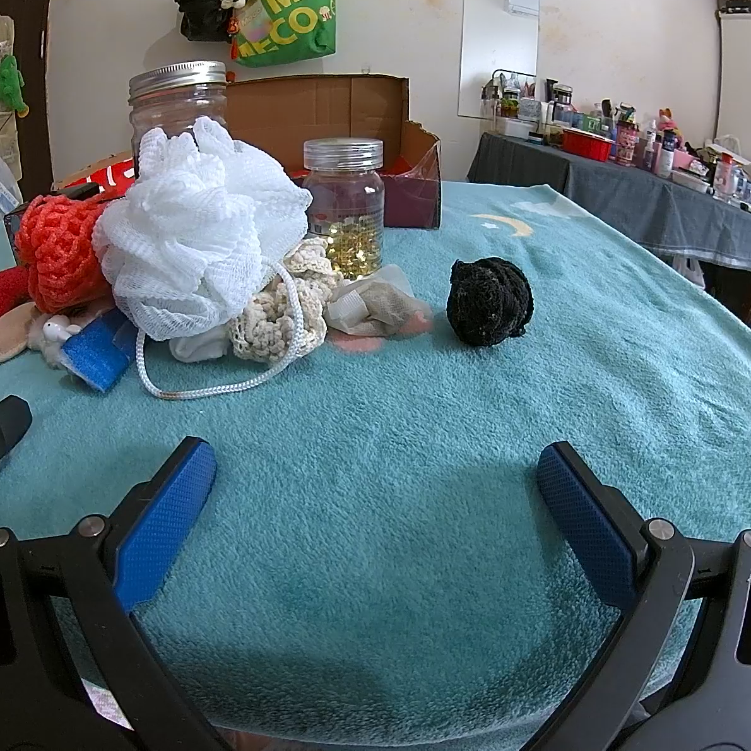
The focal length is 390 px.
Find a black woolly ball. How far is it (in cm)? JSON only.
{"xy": [489, 308], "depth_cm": 14.7}
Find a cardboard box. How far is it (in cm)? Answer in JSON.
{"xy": [271, 114], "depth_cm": 46.2}
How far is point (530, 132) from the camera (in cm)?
114.8
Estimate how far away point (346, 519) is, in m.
0.094
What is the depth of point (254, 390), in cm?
13.7
